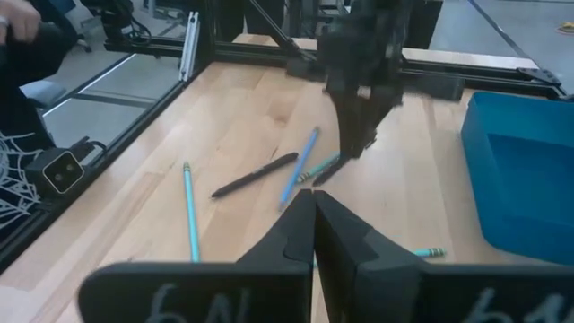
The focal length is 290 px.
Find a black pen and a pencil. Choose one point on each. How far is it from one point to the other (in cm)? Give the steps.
Black pen: at (290, 157), depth ~ 43.3 cm
Pencil: at (316, 170), depth ~ 41.6 cm
Difference in the image plane ~ 4.2 cm
Depth difference = 43.3 - 41.6 = 1.7 cm
Straight-line distance = sqrt(difference in the image plane**2 + depth difference**2) = sqrt(4.2**2 + 1.7**2) = 4.5 cm
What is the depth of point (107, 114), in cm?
211.5
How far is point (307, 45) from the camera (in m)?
0.735
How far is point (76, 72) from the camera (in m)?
2.651
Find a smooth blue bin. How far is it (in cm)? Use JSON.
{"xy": [517, 128], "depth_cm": 46.2}
